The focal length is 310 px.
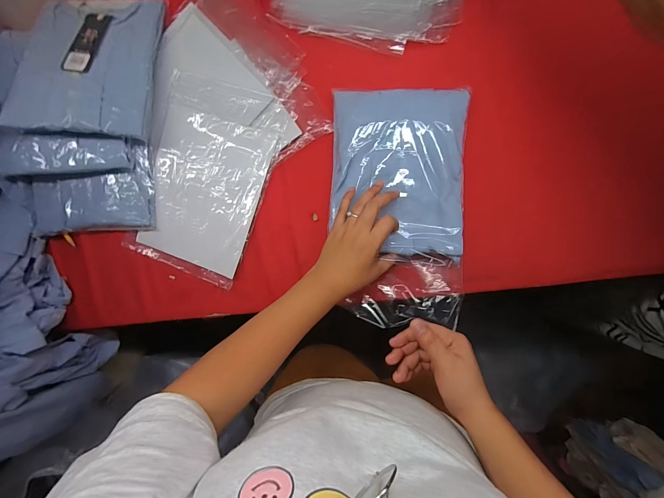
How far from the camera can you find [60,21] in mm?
518

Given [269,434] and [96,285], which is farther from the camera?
[96,285]

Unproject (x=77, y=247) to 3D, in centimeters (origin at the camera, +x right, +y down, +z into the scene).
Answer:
(-47.6, -0.2, 57.4)

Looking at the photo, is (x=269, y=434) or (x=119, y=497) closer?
(x=119, y=497)

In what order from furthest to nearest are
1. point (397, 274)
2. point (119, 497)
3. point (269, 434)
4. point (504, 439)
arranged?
point (397, 274) > point (504, 439) > point (269, 434) > point (119, 497)

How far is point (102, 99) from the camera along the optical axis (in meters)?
0.487

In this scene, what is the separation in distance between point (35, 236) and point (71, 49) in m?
0.328

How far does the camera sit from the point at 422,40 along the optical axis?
0.473 meters

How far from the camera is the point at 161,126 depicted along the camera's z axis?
543 millimetres

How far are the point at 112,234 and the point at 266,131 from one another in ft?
1.126

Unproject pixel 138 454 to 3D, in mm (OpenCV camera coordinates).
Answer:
(-151, 161, 241)

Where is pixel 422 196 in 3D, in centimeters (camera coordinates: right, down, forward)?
(13.7, -8.0, 46.6)

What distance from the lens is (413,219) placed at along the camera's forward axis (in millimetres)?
473

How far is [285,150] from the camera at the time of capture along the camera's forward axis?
0.515 meters

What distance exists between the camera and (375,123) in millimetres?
461

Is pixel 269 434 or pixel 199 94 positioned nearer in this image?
pixel 269 434

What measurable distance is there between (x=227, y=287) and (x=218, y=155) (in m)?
0.231

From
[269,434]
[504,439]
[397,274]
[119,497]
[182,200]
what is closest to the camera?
[119,497]

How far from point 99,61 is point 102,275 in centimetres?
36.6

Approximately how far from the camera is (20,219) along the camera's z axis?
54.3 cm

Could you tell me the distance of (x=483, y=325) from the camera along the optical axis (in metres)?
1.170

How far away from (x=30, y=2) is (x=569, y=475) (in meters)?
1.894

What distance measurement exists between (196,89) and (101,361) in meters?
0.587
